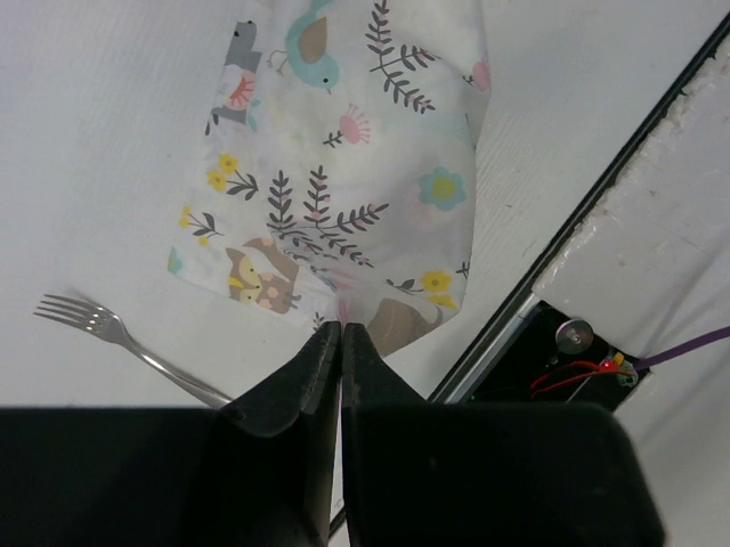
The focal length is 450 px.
State how much farther from the camera point 249,254 is than point 402,104. 0.078 m, approximately.
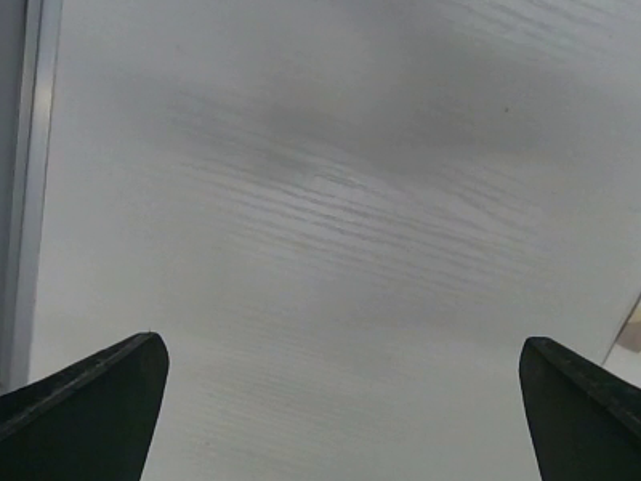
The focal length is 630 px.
State how much farther from the camera point 286,315 is than point 556,416. 0.121 m, approximately.
